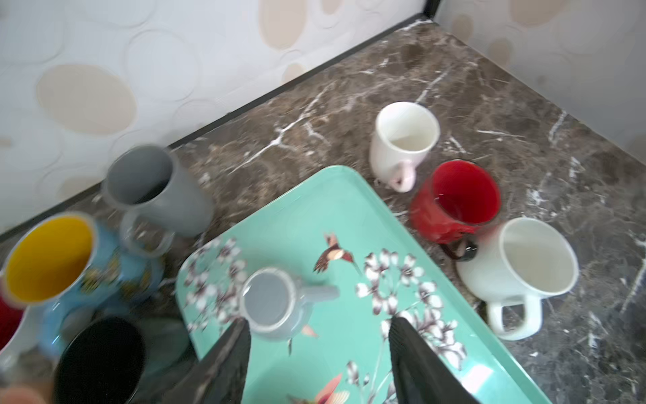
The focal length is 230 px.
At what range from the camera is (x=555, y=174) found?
15.33 inches

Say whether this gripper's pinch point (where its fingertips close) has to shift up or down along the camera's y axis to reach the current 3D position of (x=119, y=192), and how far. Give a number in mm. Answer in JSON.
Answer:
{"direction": "up", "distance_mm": 61}

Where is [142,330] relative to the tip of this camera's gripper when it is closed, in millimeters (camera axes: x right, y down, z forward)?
(-167, 63, 117)

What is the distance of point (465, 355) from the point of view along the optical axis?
0.283 meters

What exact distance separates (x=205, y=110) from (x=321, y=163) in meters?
0.253

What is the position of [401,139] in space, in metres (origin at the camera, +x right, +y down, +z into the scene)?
(0.128, -0.092, 0.354)

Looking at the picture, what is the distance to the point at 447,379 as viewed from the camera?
6.3 centimetres

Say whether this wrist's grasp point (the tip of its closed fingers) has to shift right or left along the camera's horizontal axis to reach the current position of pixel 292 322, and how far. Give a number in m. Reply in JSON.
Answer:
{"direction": "left", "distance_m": 0.026}

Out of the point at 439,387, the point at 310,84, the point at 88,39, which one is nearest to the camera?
the point at 439,387

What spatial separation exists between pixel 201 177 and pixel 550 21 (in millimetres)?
738

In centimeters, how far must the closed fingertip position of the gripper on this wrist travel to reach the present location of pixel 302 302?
13.5

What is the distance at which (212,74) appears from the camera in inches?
16.07

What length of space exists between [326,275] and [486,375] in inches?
8.81

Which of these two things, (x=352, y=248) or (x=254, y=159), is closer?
(x=352, y=248)

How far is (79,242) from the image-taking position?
0.261 m

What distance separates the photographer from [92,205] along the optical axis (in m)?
0.368

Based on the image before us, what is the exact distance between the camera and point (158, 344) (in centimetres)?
22.4

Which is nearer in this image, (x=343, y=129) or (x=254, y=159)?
(x=254, y=159)

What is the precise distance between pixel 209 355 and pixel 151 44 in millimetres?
420

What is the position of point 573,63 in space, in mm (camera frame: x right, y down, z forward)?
(515, -264, 459)

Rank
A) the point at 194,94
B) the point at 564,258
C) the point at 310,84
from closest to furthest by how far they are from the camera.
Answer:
1. the point at 564,258
2. the point at 194,94
3. the point at 310,84

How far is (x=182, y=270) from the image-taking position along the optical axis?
1.012ft

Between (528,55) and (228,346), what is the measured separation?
2.465 feet

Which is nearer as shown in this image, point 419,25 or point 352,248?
point 352,248

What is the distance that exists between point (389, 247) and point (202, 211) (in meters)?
0.277

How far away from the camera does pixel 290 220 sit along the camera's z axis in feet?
1.157

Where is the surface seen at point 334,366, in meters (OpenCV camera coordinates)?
(0.018, 0.189, 0.277)
